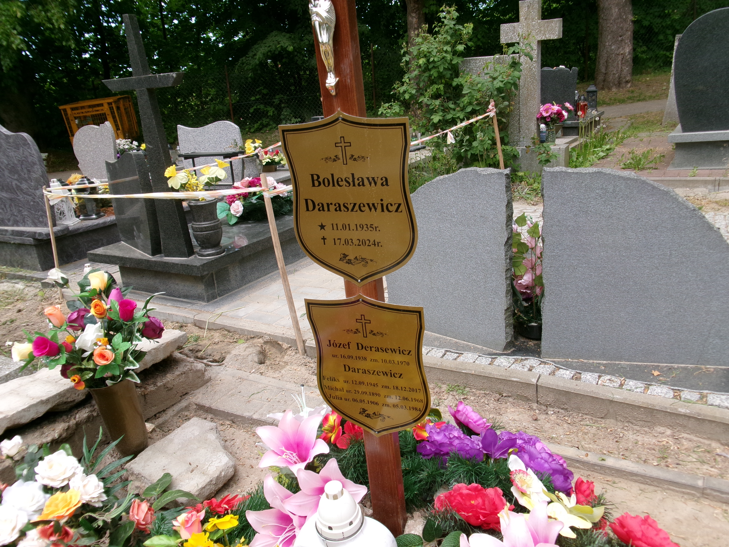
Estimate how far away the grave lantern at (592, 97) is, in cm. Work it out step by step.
Endpoints: (593, 84), (591, 110)
Actual span ≈ 34.4 cm
Apparent span = √((593 - 591)² + (110 - 84)²) = 26 px
Focal length ≈ 590 px
Depth = focal length × actual span / apparent span = 590 × 34.4 / 26 = 780.6 cm
